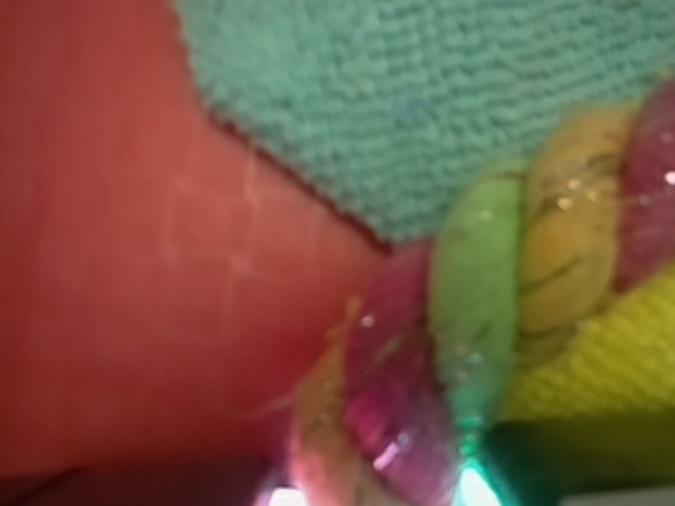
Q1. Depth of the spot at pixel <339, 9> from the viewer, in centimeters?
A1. Depth: 6.7 cm.

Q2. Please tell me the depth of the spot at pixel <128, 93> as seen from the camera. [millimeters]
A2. Looks like 68 mm.

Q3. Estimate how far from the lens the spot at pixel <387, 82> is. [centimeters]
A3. That's 6.6 cm.

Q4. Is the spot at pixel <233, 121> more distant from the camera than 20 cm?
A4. No.

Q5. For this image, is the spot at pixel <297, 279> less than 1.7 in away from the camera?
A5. No.

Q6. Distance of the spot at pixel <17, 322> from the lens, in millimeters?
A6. I'd estimate 66 mm.

